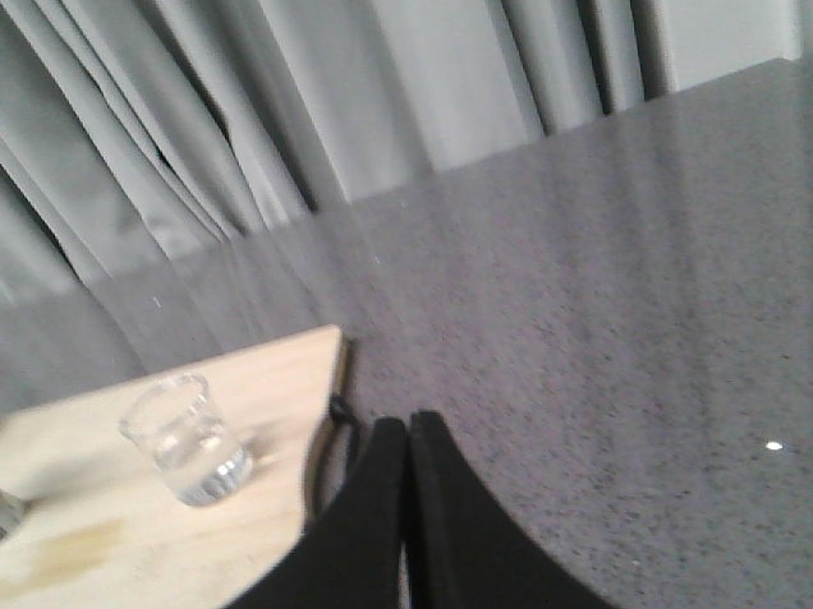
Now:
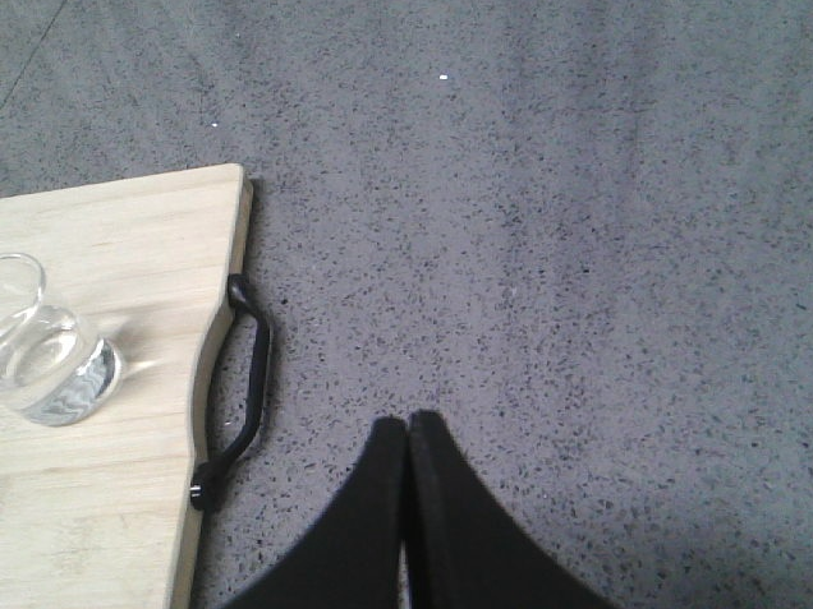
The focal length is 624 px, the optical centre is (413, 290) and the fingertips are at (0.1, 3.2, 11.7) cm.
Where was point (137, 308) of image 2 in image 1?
[264, 423]
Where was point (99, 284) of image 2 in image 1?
[238, 411]
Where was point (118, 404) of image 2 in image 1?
[249, 487]
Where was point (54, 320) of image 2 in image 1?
[207, 426]
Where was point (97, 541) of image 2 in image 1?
[230, 576]
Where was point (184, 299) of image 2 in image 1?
[298, 414]
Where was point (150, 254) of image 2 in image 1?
[273, 389]
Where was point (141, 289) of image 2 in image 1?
[267, 411]
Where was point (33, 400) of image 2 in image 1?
[189, 484]
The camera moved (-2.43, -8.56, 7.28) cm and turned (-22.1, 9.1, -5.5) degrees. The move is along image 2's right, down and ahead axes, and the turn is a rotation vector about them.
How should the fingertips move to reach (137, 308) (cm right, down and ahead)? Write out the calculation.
Match in image 1: (264, 423)
Lens distortion: small
With the camera's turn undone = (264, 423) rotated by (22.1, -9.1, 5.5) degrees = (153, 159)
Disparity in y = 159 − 308 = -149 px
Pixels from centre = 159 − 290 = -131 px
Depth = (focal length × move down − pixels from centre × move ahead) / disparity = (624 × (-8.56) − (-131) × 7.28) / (-149) = (-5341.44 − (-953.68)) / (-149) = -4387.76 / (-149) = 29.4 cm
Right of the camera = (x − centre x) × depth / focal length = (137 − 413) × 29.4 / 624 = -13.0 cm
Down from the camera = (y − centre y) × depth / focal length = (308 − 290) × 29.4 / 624 = 0.8 cm
Offset = (right, down, depth) − fingertips = (-13.0, 0.8, 29.4) − (0.1, 3.2, 11.7) = (-13.1, -2.4, 17.7) cm
Between the fingers? no
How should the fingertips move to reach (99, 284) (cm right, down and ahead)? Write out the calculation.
Match in image 1: (238, 411)
Lens distortion: small
With the camera's turn undone = (238, 411) rotated by (22.1, -9.1, 5.5) degrees = (123, 143)
Disparity in y = 143 − 284 = -141 px
Pixels from centre = 143 − 290 = -147 px
Depth = (focal length × move down − pixels from centre × move ahead) / disparity = (624 × (-8.56) − (-147) × 7.28) / (-141) = (-5341.44 − (-1070.16)) / (-141) = -4271.28 / (-141) = 30.3 cm
Right of the camera = (x − centre x) × depth / focal length = (99 − 413) × 30.3 / 624 = -15.2 cm
Down from the camera = (y − centre y) × depth / focal length = (284 − 290) × 30.3 / 624 = -0.3 cm
Offset = (right, down, depth) − fingertips = (-15.2, -0.3, 30.3) − (0.1, 3.2, 11.7) = (-15.3, -3.5, 18.6) cm
Between the fingers? no
